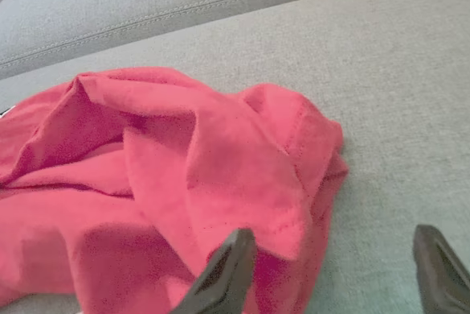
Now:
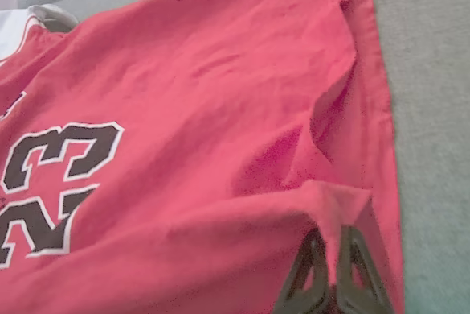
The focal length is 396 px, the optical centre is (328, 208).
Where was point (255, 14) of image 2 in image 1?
hidden
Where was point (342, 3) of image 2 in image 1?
moved
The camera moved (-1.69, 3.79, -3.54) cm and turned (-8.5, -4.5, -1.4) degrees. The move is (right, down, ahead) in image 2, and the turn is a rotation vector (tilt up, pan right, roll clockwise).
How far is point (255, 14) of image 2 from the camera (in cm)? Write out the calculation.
In image 1: hidden, so can't triangulate
Estimated depth ≈ 25.3 cm
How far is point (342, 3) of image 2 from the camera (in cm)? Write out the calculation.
In image 1: it moved, so can't triangulate
Estimated depth ≈ 23.5 cm
